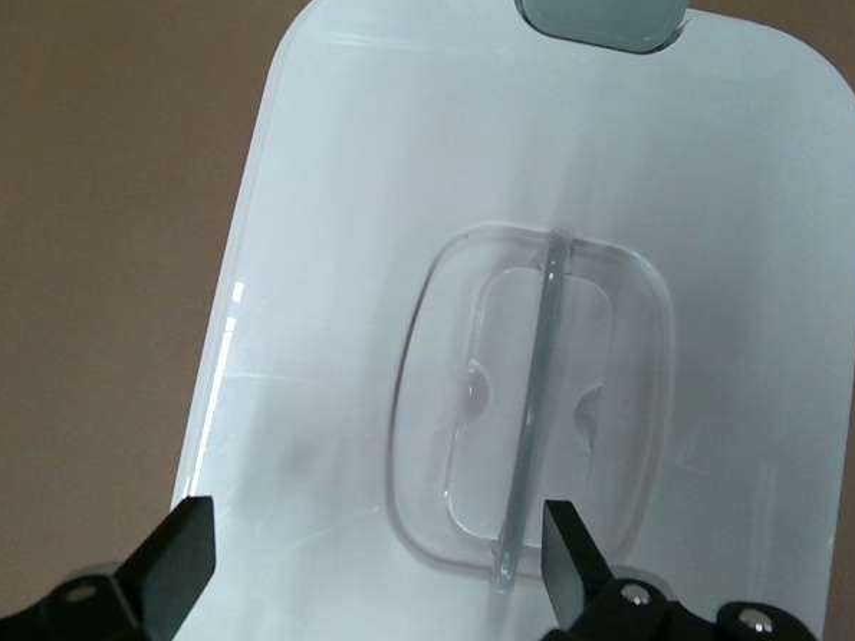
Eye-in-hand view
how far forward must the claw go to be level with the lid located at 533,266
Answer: approx. 1.9 in
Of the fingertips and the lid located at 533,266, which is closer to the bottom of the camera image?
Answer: the fingertips
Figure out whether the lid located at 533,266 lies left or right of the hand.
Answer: right
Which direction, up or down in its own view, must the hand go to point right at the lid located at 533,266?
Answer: up
